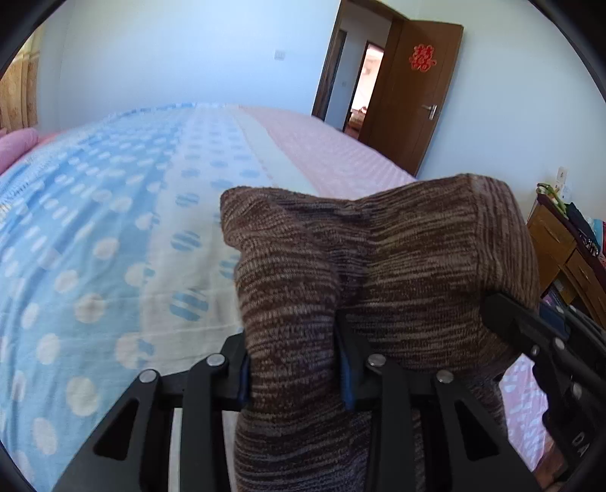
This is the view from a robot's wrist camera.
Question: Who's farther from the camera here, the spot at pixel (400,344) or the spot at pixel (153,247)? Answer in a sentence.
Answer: That would be the spot at pixel (153,247).

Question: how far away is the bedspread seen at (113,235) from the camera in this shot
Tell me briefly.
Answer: 184mm or so.

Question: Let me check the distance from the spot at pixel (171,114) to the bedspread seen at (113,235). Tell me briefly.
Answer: Straight line: 756mm.

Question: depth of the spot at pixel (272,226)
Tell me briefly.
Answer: Estimated at 101mm.

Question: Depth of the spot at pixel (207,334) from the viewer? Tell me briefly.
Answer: About 143mm from the camera.

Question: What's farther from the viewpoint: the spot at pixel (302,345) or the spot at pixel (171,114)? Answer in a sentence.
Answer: It would be the spot at pixel (171,114).

